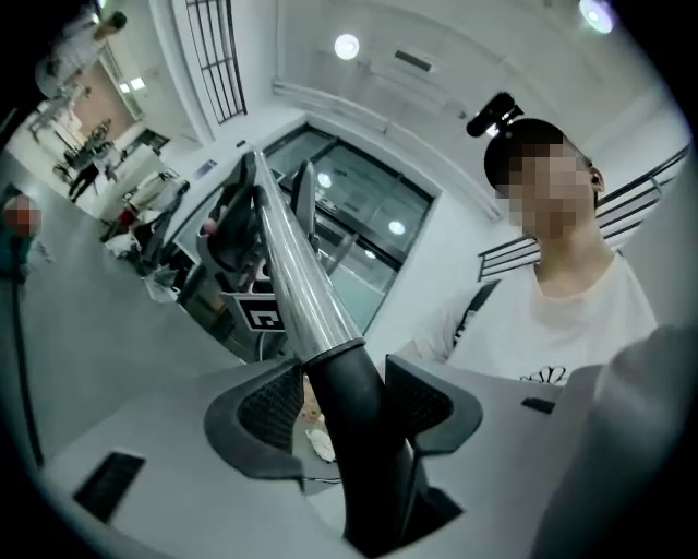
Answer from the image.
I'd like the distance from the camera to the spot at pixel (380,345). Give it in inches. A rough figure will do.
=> It's roughly 85 inches from the lens.
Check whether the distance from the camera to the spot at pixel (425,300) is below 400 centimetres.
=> Yes.
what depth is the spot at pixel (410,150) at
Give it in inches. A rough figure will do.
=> Roughly 113 inches.
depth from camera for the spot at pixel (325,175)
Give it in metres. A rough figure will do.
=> Maybe 3.00 metres.
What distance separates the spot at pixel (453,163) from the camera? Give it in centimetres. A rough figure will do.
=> That's 270 centimetres.
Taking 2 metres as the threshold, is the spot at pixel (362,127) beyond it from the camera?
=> Yes.
